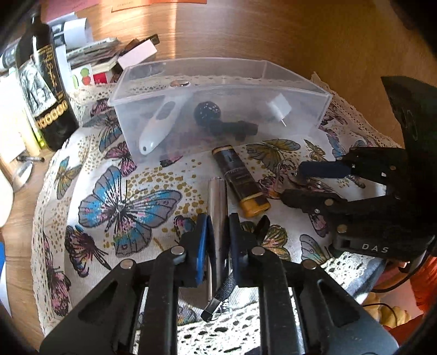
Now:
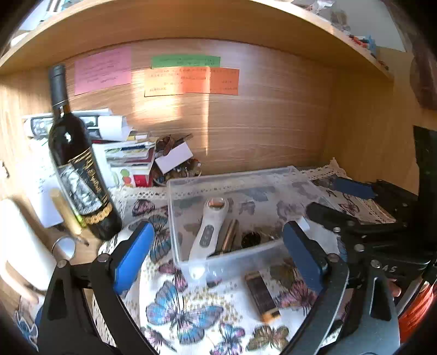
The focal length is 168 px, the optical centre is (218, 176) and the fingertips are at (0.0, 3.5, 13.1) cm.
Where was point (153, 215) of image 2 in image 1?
[111, 110]
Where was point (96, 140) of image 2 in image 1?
[59, 45]
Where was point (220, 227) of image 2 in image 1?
[182, 104]
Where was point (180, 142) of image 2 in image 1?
[144, 41]
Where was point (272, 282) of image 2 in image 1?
[251, 162]
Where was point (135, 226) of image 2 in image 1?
[90, 122]
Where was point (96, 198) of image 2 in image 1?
[50, 93]
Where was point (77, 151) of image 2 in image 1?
[39, 47]
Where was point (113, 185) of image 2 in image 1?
[72, 87]
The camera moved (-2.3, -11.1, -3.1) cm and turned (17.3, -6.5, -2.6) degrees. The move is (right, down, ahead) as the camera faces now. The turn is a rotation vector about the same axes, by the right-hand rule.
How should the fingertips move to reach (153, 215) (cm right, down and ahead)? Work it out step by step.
Same point in image 1: (111, 110)
Lens distortion: too large to triangulate
Depth ≈ 27.9 cm
Right of the camera ≈ -11.6 cm
Down from the camera ≈ 7.0 cm
From the fingertips = (right, down, depth) - fingertips = (-11.6, 7.0, 27.9) - (0.0, 3.5, 13.1) = (-11.6, 3.5, 14.8) cm
Would the fingertips close on that exact spot? no
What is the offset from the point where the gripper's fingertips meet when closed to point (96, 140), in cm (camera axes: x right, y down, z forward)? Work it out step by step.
Same point in image 1: (59, 45)
Lens distortion: too large to triangulate
Depth ≈ 21.8 cm
Right of the camera ≈ -20.3 cm
Down from the camera ≈ -6.0 cm
From the fingertips = (right, down, depth) - fingertips = (-20.3, -6.0, 21.8) - (0.0, 3.5, 13.1) = (-20.3, -9.5, 8.7) cm
Would the fingertips close on that exact spot? no
